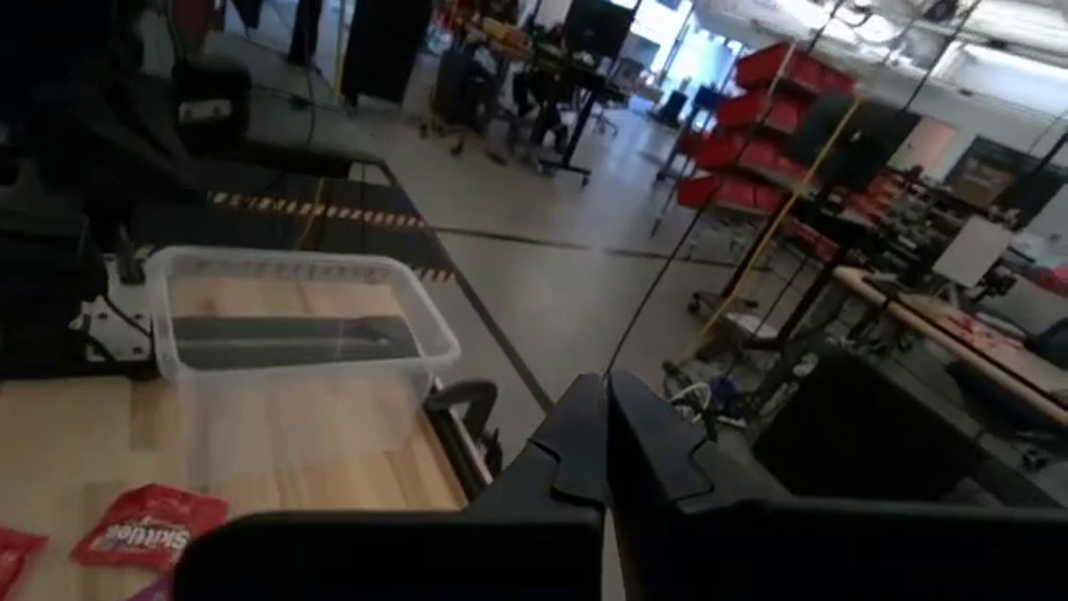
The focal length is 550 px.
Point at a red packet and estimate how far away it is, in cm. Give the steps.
Location: (157, 516)
Opposite edges: (146, 566), (153, 484)
Size in pixels = sqrt((153 - 146)**2 + (566 - 484)**2) = 82 px
True size ~ 6.8 cm
Depth = focal length * true size / size in pixels = 550 * 6.8 / 82 = 45.6 cm
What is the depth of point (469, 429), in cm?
70.6
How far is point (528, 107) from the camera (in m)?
5.228
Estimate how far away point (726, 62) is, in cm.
482.4
